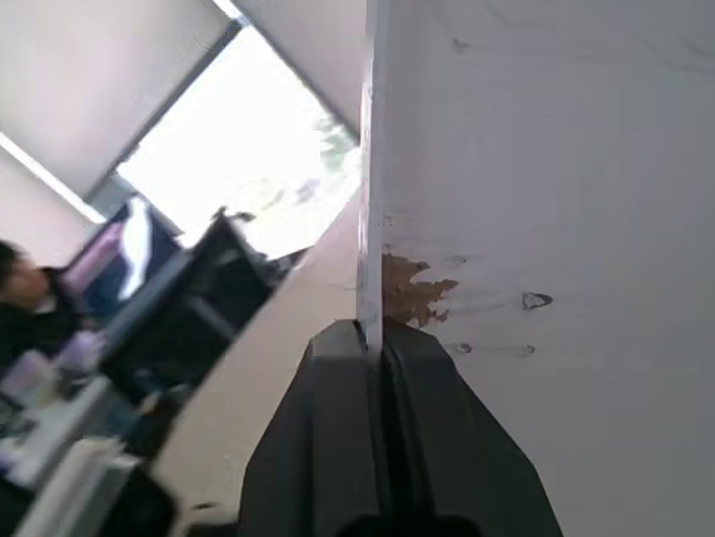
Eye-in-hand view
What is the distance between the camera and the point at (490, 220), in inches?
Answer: 4.7in
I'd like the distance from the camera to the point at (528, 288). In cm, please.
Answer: 11.9cm
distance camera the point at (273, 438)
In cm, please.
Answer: 6.9cm
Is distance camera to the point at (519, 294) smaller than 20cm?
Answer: Yes
